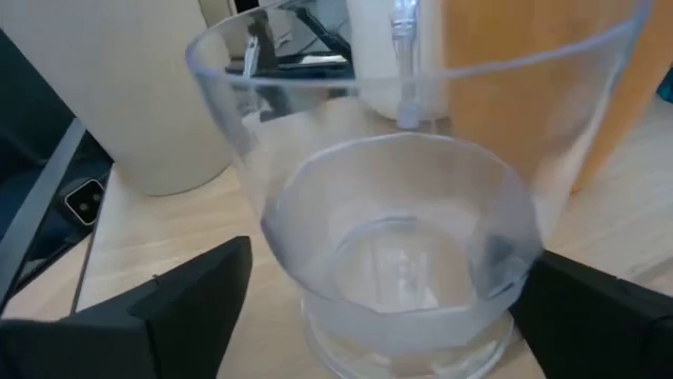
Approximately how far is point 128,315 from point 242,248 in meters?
0.040

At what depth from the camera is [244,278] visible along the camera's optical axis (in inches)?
3.90

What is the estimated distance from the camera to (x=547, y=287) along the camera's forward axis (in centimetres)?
8.1

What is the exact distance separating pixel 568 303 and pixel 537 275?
1.0 cm

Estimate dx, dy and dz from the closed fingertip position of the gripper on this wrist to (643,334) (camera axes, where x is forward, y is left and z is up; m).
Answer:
(-0.051, -0.043, -0.006)

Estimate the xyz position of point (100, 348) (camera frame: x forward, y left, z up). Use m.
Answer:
(0.048, 0.034, -0.022)

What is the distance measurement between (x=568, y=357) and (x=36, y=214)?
41.5cm

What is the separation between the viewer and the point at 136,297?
2.58 inches

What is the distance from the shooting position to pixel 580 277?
0.242 feet

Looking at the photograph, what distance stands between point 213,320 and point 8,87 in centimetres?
147.1

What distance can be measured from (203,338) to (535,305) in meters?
0.081

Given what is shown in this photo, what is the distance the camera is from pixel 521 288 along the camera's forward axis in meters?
0.091

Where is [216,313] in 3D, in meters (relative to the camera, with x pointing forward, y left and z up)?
(0.082, 0.029, -0.029)

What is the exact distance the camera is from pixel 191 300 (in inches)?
2.81

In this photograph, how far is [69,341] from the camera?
0.043m

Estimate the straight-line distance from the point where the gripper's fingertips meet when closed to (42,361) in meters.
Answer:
0.083

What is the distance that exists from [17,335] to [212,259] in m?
0.048

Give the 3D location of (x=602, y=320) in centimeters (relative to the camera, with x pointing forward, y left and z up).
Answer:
(6.6, -5.2, -2.5)

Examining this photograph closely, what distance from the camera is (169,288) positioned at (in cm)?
6.9

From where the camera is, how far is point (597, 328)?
6.7 centimetres

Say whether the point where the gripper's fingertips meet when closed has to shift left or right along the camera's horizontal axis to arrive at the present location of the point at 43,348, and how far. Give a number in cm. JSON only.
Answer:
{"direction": "left", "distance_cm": 4.5}
